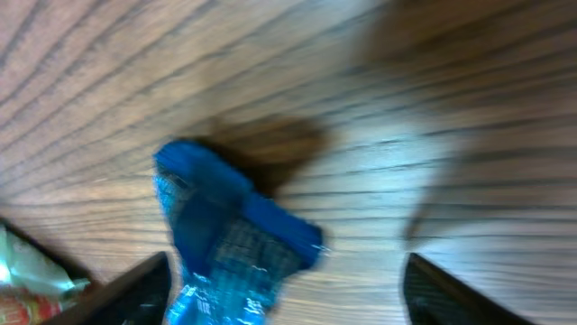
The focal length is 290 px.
gripper to the blue packet located at (245,244) move?? left right up down fwd back
[cm]
1.1 left, 1.6 up, 0.7 back
